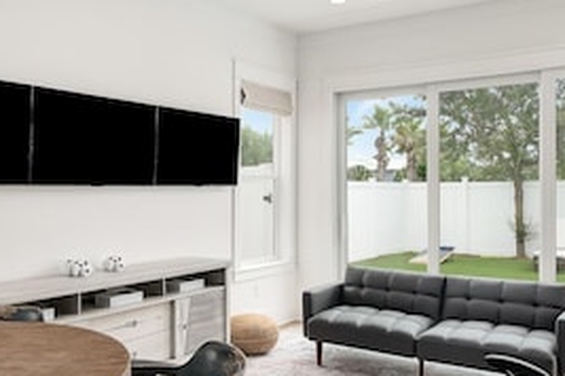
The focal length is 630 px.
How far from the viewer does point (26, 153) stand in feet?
12.0

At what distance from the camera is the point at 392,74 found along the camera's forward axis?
586 cm

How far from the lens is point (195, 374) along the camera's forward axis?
6.26ft

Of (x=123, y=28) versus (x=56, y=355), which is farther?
(x=123, y=28)

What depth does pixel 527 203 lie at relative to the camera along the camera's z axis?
5287 mm

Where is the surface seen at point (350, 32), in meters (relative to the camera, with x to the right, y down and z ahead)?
(0.63, -1.49, 6.15)

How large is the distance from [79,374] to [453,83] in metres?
4.83

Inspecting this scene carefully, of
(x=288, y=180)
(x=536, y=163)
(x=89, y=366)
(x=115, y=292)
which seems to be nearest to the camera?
(x=89, y=366)

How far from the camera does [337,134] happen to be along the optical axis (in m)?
6.31

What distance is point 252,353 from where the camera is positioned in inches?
199

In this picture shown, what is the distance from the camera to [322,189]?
6.28 meters

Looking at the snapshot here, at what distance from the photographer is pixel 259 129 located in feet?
19.8

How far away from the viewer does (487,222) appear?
5472 mm

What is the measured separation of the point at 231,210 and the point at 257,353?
4.14 ft

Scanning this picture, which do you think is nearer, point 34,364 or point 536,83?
point 34,364

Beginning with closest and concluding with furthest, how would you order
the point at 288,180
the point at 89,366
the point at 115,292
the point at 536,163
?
the point at 89,366
the point at 115,292
the point at 536,163
the point at 288,180

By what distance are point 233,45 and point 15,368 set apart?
4373mm

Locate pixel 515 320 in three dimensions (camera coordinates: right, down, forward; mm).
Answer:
(1628, 939, 4512)

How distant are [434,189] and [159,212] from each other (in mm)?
2496

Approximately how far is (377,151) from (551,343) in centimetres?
258

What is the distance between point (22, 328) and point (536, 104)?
456cm

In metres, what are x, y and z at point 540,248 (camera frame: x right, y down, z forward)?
(2.07, 0.49, 5.20)
